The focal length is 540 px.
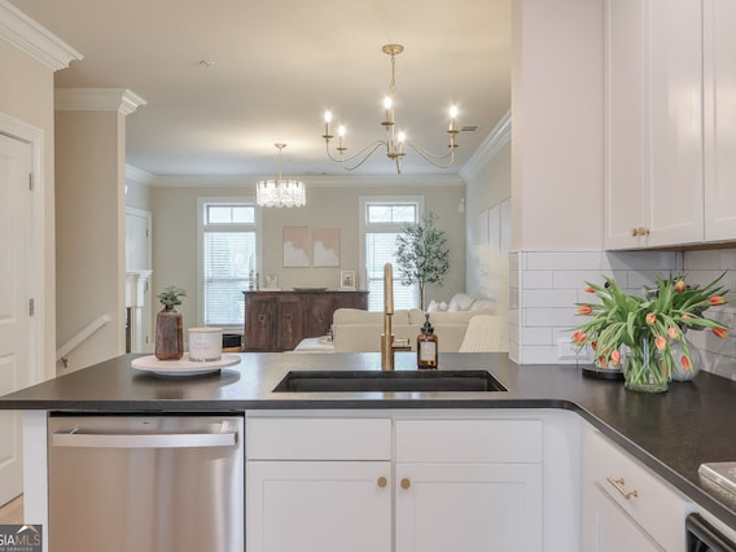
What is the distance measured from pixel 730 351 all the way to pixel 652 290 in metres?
0.31

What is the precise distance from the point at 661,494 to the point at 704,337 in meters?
1.12

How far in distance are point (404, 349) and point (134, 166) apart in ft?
21.8

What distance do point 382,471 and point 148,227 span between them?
7.59 meters

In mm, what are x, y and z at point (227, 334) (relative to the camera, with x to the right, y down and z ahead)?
(-2138, 896, 8292)

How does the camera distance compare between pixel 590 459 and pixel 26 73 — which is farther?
pixel 26 73

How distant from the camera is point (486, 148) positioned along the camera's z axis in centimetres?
598

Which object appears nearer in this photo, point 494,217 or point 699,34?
point 699,34

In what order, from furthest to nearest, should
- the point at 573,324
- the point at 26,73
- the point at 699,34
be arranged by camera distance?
the point at 26,73 > the point at 573,324 > the point at 699,34

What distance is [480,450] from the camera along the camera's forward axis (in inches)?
61.4

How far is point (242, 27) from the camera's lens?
10.7ft

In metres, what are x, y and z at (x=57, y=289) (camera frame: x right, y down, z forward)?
(-2.49, 0.11, 4.39)

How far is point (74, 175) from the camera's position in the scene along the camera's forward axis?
4384mm

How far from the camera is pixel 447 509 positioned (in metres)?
1.55

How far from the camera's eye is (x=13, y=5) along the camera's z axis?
2.95 metres

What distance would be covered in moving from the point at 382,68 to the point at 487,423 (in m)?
3.01

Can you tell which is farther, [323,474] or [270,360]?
[270,360]

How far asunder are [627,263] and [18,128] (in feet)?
10.7

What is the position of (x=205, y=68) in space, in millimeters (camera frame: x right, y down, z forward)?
(-1164, -1489, 3907)

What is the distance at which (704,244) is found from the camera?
154cm

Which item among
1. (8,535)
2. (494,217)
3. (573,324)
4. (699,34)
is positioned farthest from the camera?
(494,217)

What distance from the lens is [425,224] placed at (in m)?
8.07

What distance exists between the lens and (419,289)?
811 cm
